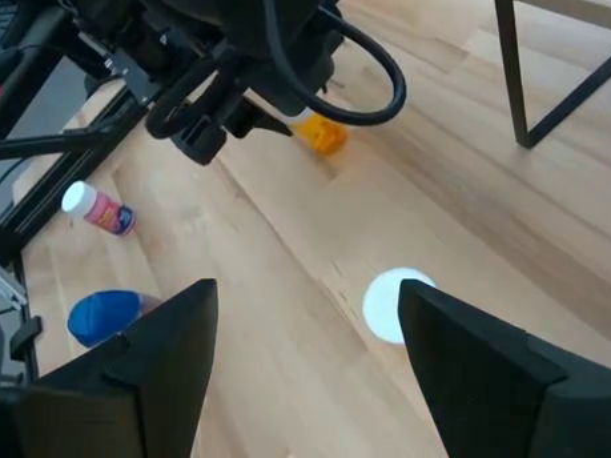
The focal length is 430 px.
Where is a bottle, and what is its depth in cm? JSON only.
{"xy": [87, 204], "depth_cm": 48.3}
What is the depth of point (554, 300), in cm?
26.7
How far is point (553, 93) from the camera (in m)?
0.321
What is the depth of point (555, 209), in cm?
28.7
